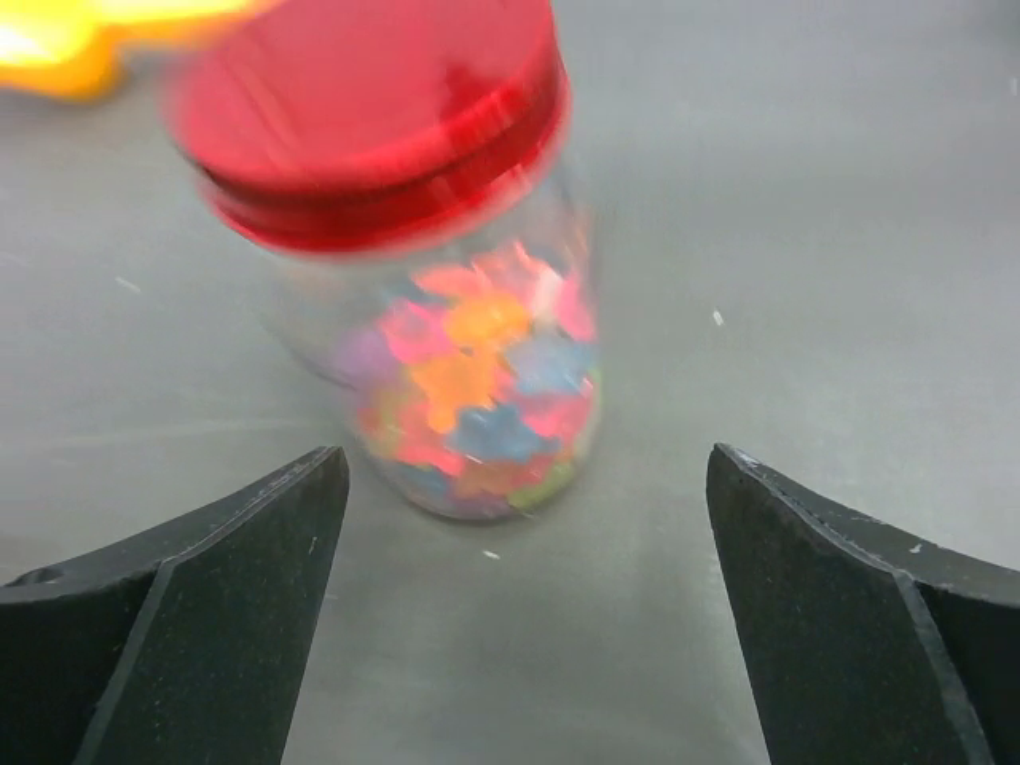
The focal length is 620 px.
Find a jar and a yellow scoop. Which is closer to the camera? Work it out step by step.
Jar: pixel (376, 142), depth ≈ 8.7 cm
Yellow scoop: pixel (58, 43), depth ≈ 30.7 cm
Comparison: 8.7 < 30.7
Answer: jar
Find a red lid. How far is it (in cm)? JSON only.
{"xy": [345, 123], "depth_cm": 9.1}
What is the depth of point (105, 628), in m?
0.066
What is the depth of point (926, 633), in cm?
6.6
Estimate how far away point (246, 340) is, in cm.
24.3
